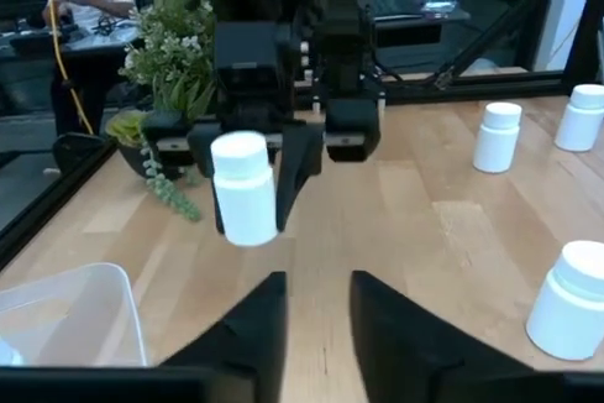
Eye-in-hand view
Query: depth from camera for the white cap at (x=240, y=153)
Use inches.
Result: About 9.8 inches
Query: the white cap at (x=240, y=153) how wide
Use inches.
Result: About 1.4 inches
